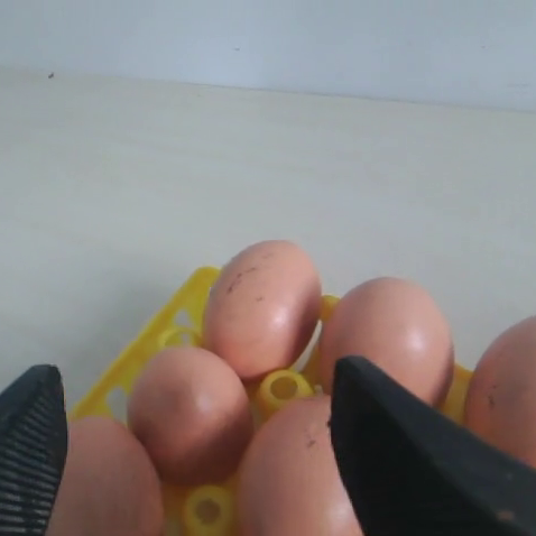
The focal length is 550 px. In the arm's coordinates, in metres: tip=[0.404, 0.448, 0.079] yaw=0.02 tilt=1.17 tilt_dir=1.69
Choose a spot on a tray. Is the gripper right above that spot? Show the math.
Tray: at (171, 325)
Going straight down, the gripper lands at: (229, 489)
Gap right in the picture ≈ -0.027 m
Gap up in the picture ≈ 0.087 m
Picture right, in the arm's axes = (cos(yaw), sin(yaw)) = (cos(0.02), sin(0.02)) = (1.000, 0.020)
Picture up, in the arm's axes = (-sin(yaw), cos(yaw)) = (-0.020, 1.000)
Move = gap right * picture right + gap up * picture up = -0.027 * (1.000, 0.020) + 0.087 * (-0.020, 1.000) = (-0.029, 0.086) m
Target = tip + move = (0.404, 0.448) + (-0.029, 0.086) = (0.375, 0.534) m
Length of the move = sqrt((-0.029)^2 + 0.086^2) = 0.091 m
Lined up (within 0.02 m)? 0.091 >= 0.02, so no
